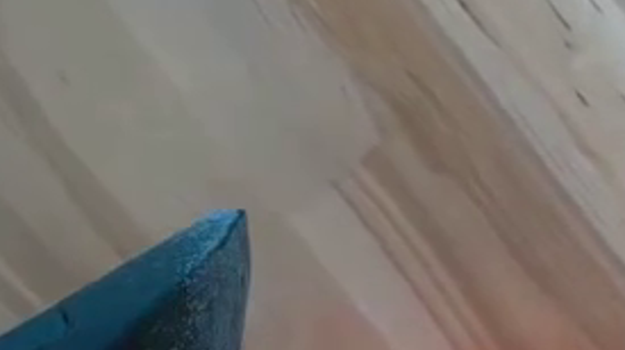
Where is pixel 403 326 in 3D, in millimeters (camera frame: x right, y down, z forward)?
(29, 47, 234)

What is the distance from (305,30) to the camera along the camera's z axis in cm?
23.6

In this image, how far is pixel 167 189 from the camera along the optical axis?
0.228m

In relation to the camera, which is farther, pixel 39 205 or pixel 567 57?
pixel 567 57

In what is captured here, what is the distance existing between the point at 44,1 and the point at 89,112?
36 mm

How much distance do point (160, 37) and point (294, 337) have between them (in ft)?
0.329

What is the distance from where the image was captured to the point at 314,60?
0.235 meters

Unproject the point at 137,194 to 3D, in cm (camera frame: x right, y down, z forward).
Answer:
(-5.1, 0.5, 22.7)

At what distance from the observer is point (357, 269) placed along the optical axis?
0.765 ft

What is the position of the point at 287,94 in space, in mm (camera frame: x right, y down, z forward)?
(-7, -26, 234)

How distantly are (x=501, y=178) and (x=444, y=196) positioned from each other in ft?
0.067

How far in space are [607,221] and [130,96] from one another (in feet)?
0.526

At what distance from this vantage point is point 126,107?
0.228 metres

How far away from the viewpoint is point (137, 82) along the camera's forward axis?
22.9 centimetres

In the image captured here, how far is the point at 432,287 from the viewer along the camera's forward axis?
23.5 centimetres

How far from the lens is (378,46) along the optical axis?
0.238m

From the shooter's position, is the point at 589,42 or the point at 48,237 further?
the point at 589,42

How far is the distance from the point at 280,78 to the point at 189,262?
0.490 ft

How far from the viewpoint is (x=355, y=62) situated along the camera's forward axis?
9.33 inches
